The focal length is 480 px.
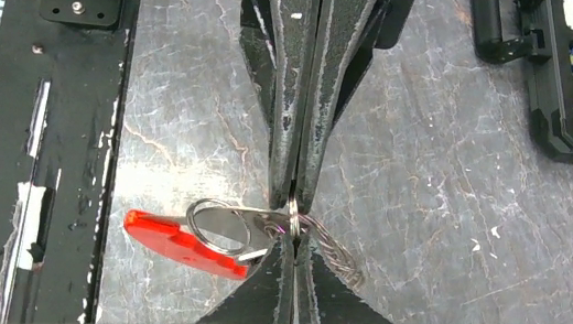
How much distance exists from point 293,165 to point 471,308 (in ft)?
1.145

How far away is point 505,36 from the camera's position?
1.650 feet

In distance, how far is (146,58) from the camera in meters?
0.457

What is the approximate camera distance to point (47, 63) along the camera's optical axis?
0.442 m

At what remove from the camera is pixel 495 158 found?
0.461 m

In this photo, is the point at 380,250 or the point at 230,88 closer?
the point at 380,250

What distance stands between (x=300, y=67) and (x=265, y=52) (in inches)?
1.93

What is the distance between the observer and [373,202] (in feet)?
1.429

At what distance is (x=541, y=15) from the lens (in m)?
0.455

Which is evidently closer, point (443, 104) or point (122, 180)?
point (122, 180)

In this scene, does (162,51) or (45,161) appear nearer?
(45,161)

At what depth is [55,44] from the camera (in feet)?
1.472

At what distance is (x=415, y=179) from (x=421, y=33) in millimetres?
158

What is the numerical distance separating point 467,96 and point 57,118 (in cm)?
38.9

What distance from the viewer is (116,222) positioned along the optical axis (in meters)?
0.408

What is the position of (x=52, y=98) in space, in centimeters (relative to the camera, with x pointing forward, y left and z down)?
(43.3, 20.8, -5.6)

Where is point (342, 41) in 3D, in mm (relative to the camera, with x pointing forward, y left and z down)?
(128, -15, -32)
